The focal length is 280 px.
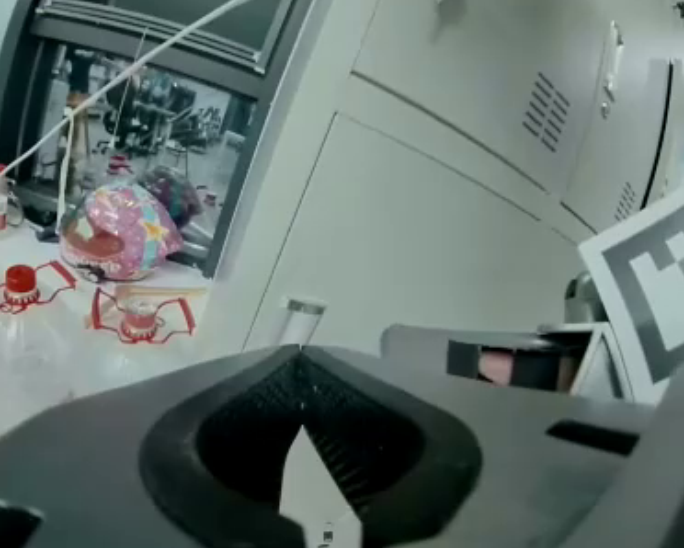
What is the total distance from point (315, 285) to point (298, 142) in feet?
0.385

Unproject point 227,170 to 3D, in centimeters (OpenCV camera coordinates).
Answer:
(-43.0, -38.2, 92.5)

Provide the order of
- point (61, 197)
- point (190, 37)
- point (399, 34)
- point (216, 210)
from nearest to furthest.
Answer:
point (399, 34) → point (61, 197) → point (190, 37) → point (216, 210)

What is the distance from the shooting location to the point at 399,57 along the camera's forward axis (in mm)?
165

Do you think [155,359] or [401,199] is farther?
[155,359]

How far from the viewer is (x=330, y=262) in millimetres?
227

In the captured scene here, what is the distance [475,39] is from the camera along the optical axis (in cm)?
17.1

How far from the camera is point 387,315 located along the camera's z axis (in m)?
0.275

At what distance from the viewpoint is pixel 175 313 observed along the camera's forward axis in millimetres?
545

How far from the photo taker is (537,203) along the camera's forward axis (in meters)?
0.276

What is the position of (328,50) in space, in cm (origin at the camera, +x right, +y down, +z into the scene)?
(-0.5, -15.0, 14.9)

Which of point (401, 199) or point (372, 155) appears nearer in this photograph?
point (372, 155)

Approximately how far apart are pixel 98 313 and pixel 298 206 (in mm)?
476

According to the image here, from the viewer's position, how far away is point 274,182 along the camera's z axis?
0.184 m

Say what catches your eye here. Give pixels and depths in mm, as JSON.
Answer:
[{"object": "locker bank", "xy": [523, 19], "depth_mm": 171}]

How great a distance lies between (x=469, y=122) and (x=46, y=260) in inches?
39.85

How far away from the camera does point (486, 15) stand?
163mm

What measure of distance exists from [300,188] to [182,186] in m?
0.961
